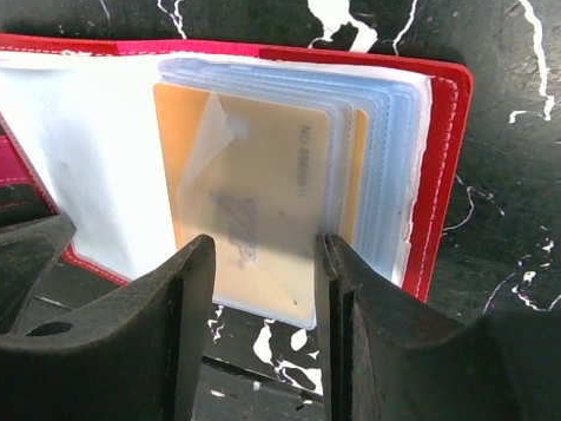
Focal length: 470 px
1. Please report the distance between the lens and the card holder seen at (447, 186).
Approx. 13.9 cm
2. Estimate how far from the lens pixel (91, 20) is.
Approx. 14.2 cm
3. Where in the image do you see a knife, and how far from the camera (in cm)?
I don't see the knife anywhere in the frame.
4. How far into the scene is the orange-gold credit card seen at (264, 181), counting from the camera?
Approx. 14.6 cm
5. Depth reading at pixel (477, 298)?
Approx. 16.3 cm
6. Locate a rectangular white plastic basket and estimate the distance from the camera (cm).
I can't answer that: there isn't a rectangular white plastic basket in the photo.
